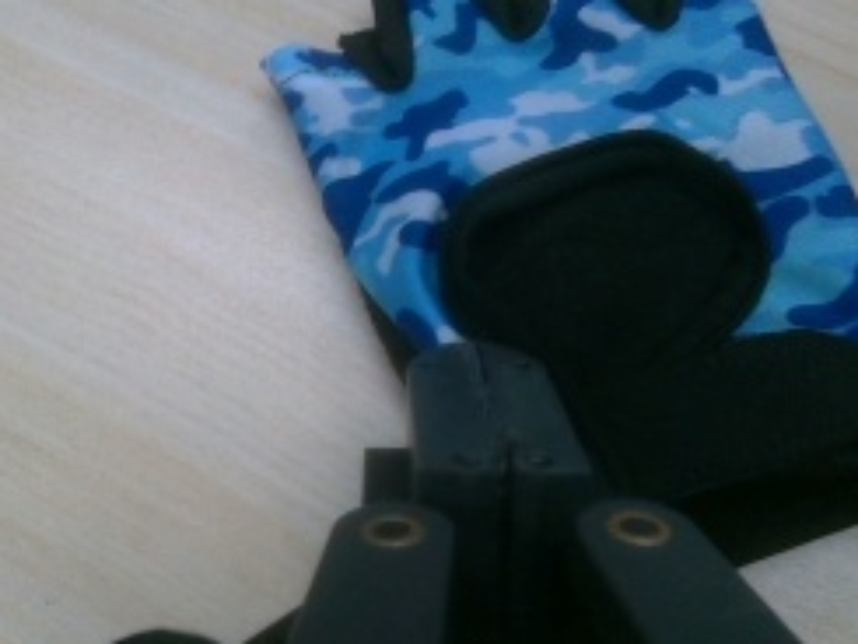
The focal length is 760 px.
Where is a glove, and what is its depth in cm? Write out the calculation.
Pixel: (593, 204)
Opposite edges: (409, 339), (827, 142)
Size in pixels = √((827 − 409)² + (339 − 142)²) = 462 px
Actual size ≈ 8.4 cm
Depth = focal length × actual size ÷ size in pixels = 760 × 8.4 ÷ 462 = 13.8 cm
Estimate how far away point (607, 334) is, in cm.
12.1
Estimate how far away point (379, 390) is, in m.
0.13
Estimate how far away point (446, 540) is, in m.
0.07
